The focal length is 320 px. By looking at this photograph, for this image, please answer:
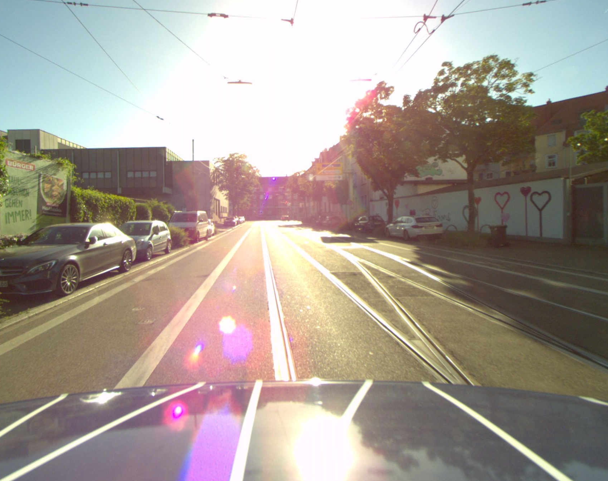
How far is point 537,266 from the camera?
36.5 ft

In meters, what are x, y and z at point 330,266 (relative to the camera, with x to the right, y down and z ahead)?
(0.71, 0.78, 10.50)

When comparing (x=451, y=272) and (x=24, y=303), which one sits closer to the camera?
(x=24, y=303)

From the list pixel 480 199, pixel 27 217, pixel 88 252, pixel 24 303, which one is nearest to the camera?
pixel 24 303

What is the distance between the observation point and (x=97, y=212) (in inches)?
530

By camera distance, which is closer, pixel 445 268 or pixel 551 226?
pixel 445 268

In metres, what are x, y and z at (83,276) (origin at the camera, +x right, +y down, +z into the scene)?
(-4.88, 0.80, 6.56)

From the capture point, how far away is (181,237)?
16.2 meters

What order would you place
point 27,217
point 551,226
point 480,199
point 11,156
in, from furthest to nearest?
1. point 480,199
2. point 551,226
3. point 27,217
4. point 11,156

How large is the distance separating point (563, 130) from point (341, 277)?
64.8 m

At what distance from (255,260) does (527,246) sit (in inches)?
466

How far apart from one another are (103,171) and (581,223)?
59.0 m

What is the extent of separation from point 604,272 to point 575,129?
59261mm

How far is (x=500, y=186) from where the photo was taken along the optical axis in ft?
58.9

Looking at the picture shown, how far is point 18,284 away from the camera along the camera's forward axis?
521cm

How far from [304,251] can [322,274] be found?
5.37m

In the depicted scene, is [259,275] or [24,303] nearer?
[24,303]

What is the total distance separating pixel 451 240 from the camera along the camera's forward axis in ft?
54.8

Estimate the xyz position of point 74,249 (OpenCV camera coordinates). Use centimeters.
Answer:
(-515, 21, 662)

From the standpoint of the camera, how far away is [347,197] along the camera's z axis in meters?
38.2

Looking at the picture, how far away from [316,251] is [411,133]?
700 cm

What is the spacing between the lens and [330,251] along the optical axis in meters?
14.4

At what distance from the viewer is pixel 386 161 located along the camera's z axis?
22896 millimetres
